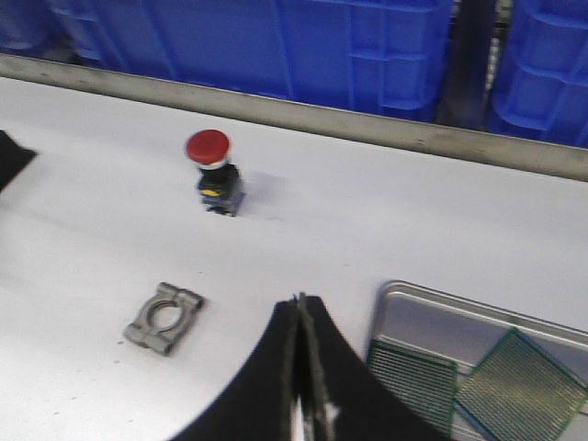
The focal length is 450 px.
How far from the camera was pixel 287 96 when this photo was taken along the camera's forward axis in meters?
0.479

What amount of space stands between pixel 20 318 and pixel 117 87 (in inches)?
11.50

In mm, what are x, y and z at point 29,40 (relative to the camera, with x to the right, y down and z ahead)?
(-317, -205, 554)

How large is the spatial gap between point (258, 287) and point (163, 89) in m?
0.276

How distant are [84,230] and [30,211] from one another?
0.066 meters

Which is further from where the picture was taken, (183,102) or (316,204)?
(183,102)

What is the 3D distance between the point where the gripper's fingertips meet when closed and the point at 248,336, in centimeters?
24.2

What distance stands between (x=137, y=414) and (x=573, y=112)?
0.416 metres

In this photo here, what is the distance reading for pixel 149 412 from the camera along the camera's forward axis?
0.316m

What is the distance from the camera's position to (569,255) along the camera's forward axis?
372 mm

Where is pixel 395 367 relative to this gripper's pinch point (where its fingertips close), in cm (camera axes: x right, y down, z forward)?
(7.1, 8.0, 20.5)

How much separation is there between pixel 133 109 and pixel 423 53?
0.336 meters

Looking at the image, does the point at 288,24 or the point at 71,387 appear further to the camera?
the point at 288,24

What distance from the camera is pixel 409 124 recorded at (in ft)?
1.443

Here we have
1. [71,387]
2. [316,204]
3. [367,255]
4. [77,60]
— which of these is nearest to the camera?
[71,387]

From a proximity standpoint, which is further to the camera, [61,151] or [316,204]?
[61,151]

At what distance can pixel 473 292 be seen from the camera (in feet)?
1.171

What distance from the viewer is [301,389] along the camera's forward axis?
95mm

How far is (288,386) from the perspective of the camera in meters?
0.075

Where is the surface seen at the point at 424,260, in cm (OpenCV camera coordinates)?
(11.1, 4.2, 37.9)

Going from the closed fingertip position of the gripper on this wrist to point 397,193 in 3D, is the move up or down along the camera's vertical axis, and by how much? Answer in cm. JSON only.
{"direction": "up", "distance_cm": 4.8}

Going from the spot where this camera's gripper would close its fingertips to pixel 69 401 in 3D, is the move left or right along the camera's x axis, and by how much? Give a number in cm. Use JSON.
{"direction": "left", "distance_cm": 16.0}

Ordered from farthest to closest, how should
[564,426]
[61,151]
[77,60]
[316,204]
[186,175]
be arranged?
1. [77,60]
2. [61,151]
3. [186,175]
4. [316,204]
5. [564,426]

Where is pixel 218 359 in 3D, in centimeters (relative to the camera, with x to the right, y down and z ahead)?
(-5.4, 11.1, 33.7)

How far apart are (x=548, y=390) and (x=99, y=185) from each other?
42.5 cm

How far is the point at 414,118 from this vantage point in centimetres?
44.6

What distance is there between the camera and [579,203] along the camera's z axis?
406 mm
